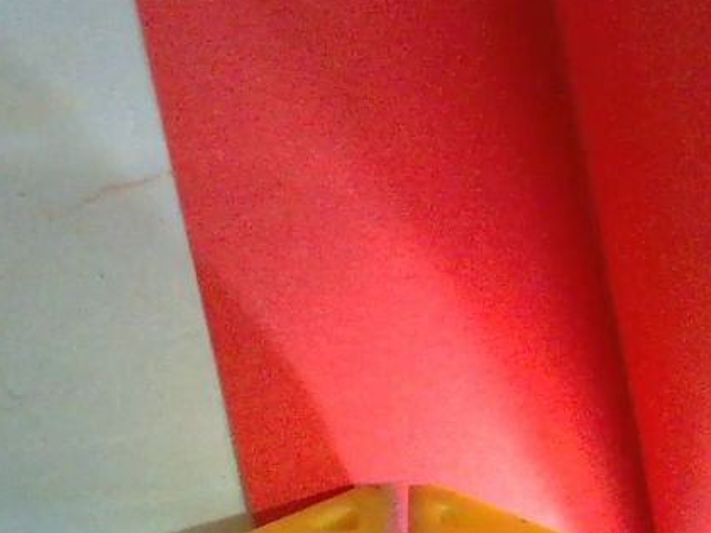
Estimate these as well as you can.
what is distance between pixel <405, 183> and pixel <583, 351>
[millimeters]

42 mm

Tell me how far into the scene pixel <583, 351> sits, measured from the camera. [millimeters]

98 mm

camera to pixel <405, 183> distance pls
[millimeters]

76 mm

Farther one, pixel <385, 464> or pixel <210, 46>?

Pixel <385, 464>

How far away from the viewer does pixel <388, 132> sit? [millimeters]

72 mm

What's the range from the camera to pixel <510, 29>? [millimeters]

75 mm

